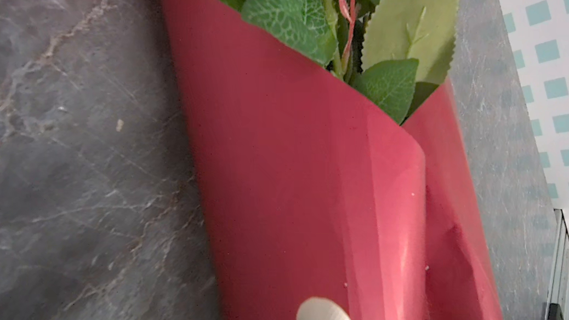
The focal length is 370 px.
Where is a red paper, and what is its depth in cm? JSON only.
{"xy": [310, 170], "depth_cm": 12.5}
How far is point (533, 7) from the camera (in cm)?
59.0
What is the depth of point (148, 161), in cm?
13.4
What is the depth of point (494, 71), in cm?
48.7
